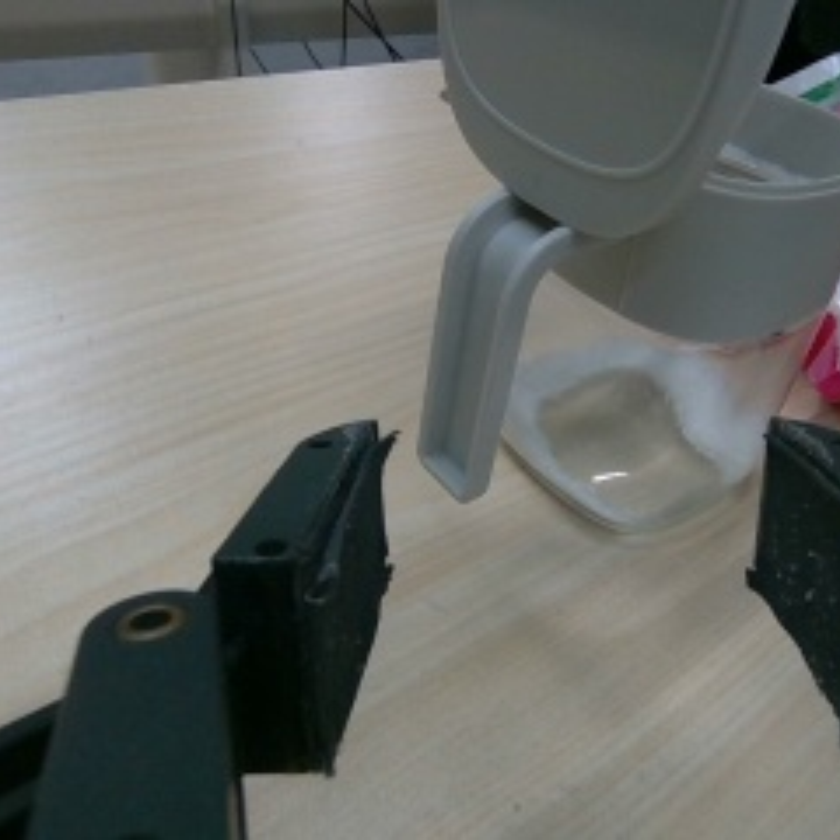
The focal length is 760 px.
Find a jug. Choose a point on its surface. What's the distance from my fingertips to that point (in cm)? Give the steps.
Where the fingertips would meet: at (579, 470), depth ≈ 11.4 cm
Jug: at (691, 187), depth ≈ 12.9 cm
Ahead = object depth - fingertip depth = 12.9 - 11.4 = 1.5 cm
Right of the fingertips ≈ 2.0 cm
Down from the fingertips ≈ -4.7 cm
Straight-line distance = sqrt(ahead^2 + right^2 + down^2) = sqrt(1.5^2 + 2.0^2 + (-4.7)^2) = 5.3 cm
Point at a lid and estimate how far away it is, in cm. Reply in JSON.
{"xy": [600, 85], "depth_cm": 13.3}
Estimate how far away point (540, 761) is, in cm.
16.1
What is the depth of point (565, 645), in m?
0.184
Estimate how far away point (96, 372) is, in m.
0.239
